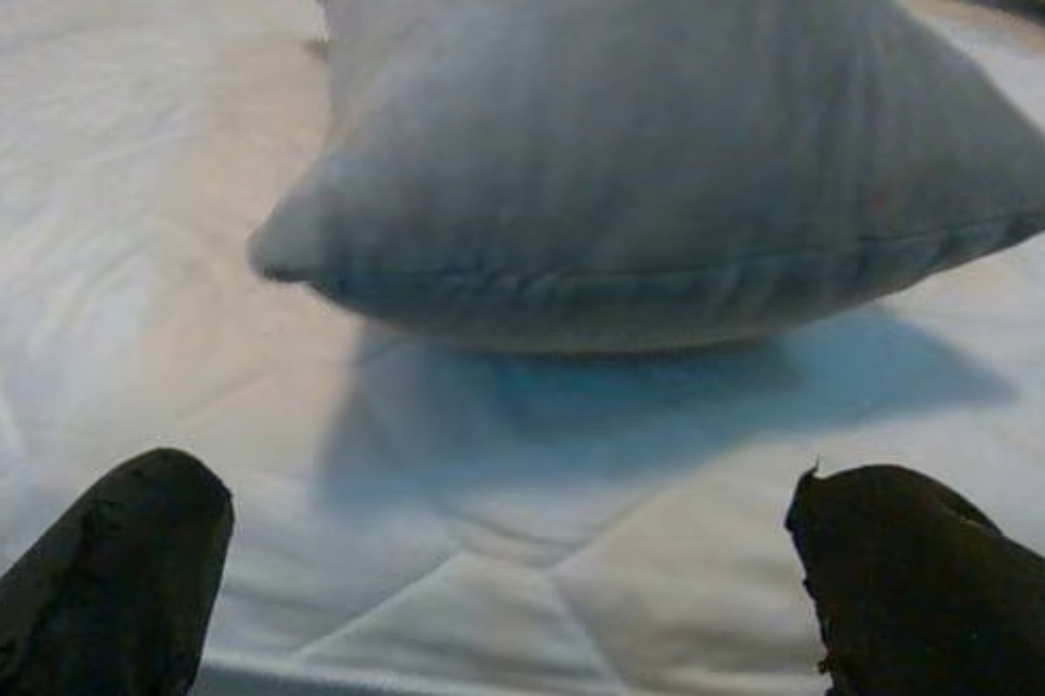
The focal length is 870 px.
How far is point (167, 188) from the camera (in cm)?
48.2
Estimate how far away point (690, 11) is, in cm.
25.2
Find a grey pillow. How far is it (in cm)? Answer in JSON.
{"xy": [616, 137], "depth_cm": 24.3}
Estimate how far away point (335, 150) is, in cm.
26.0
